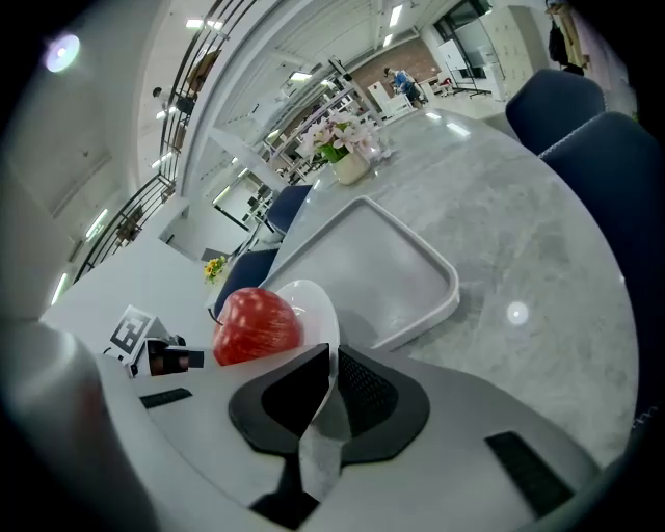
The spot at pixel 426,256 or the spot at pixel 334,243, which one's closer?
spot at pixel 426,256
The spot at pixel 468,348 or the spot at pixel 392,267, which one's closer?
spot at pixel 468,348
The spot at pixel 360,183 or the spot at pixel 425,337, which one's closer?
spot at pixel 425,337
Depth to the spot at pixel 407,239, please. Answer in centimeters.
18.1
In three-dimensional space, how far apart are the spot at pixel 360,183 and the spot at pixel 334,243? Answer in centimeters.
22.9
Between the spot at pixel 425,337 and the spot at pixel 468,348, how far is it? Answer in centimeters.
4.1
